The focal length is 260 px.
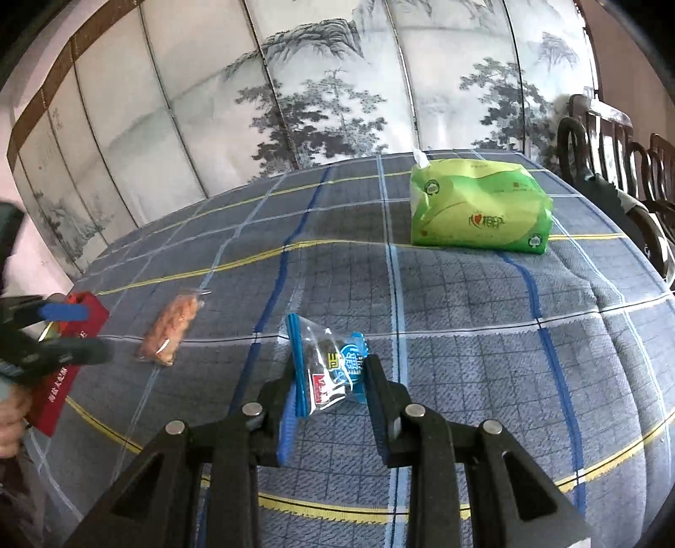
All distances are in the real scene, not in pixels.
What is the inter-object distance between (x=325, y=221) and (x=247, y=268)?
0.109 m

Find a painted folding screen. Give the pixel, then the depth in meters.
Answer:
(321,93), 0.742 meters

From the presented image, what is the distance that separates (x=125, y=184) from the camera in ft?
3.115

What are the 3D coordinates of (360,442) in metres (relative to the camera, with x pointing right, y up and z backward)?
(0.014, -0.078, -0.118)

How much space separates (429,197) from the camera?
201 millimetres

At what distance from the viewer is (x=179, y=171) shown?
97.4 cm

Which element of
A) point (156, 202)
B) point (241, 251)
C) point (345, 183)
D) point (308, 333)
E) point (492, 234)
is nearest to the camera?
point (308, 333)

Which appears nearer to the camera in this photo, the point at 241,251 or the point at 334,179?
the point at 241,251

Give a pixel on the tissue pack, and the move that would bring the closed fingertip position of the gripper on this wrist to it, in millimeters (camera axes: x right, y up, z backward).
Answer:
(479,209), offset (119, 104, -51)

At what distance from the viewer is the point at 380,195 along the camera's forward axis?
333 millimetres

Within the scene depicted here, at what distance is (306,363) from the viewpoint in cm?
10.0

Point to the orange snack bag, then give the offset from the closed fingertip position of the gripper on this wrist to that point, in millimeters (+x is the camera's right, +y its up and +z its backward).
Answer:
(171, 325), offset (-150, 6, -76)

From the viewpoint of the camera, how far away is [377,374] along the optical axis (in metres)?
0.101

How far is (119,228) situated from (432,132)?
174.3 cm

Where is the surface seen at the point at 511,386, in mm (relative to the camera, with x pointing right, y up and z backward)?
(103, -55, -116)

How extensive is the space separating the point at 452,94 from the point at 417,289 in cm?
100.4

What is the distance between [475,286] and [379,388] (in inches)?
4.56

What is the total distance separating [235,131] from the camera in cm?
84.9

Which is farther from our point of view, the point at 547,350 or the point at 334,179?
the point at 334,179

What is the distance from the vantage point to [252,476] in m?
0.053

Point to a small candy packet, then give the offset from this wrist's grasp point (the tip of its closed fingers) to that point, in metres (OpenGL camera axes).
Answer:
(331, 365), offset (-0.001, 0.007, 0.027)
